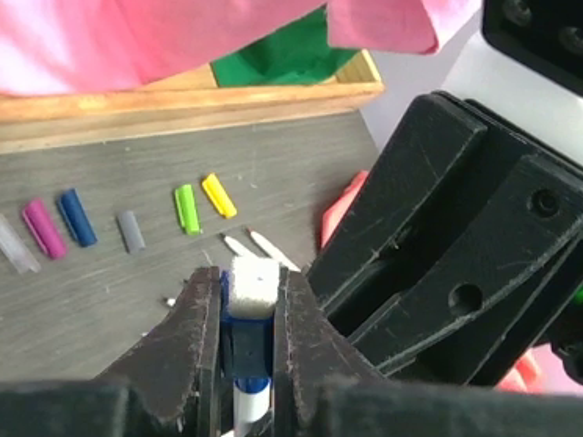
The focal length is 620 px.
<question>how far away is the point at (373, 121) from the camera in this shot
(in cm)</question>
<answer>About 84.4cm</answer>
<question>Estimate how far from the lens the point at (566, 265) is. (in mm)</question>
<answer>About 198mm</answer>
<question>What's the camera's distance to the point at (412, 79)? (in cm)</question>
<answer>About 81.6cm</answer>
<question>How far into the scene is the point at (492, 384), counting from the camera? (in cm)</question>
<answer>About 21.0cm</answer>
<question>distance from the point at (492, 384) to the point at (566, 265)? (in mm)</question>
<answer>About 47mm</answer>
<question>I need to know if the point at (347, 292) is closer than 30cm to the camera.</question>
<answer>Yes</answer>
